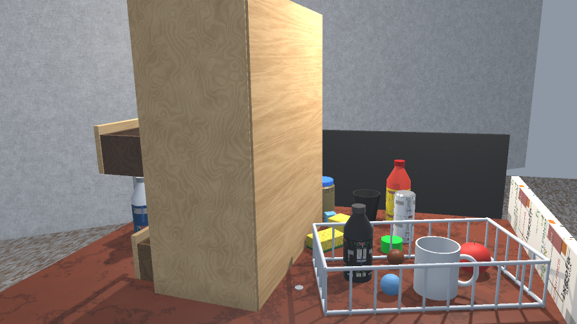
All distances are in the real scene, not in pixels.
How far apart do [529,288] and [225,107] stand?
0.698 meters

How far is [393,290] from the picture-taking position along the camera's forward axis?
833mm

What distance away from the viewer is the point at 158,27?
743 mm

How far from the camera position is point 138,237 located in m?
0.898

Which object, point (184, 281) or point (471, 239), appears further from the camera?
point (471, 239)

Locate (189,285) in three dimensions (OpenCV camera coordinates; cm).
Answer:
(-19.9, 25.0, 84.4)

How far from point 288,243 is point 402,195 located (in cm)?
32.9

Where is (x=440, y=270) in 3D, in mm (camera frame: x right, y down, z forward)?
(297, 213, 818)

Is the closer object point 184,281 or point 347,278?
point 184,281

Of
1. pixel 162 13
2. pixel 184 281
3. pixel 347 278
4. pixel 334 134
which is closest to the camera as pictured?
pixel 162 13

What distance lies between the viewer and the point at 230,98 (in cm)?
72.6

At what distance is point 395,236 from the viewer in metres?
1.077

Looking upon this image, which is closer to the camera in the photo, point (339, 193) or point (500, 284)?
point (500, 284)

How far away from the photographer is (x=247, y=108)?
2.362 feet

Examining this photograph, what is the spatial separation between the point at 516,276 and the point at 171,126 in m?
0.772

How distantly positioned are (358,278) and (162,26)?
2.092ft

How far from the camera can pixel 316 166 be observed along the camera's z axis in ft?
3.775

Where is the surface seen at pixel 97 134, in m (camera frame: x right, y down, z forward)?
(-0.394, -0.056, 0.863)

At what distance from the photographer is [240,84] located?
2.344 ft

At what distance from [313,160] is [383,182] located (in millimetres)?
510

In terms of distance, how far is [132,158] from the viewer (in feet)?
2.785

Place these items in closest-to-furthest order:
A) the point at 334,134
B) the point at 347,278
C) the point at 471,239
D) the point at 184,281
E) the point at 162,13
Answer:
the point at 162,13
the point at 184,281
the point at 347,278
the point at 471,239
the point at 334,134

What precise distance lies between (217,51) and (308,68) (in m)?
0.355
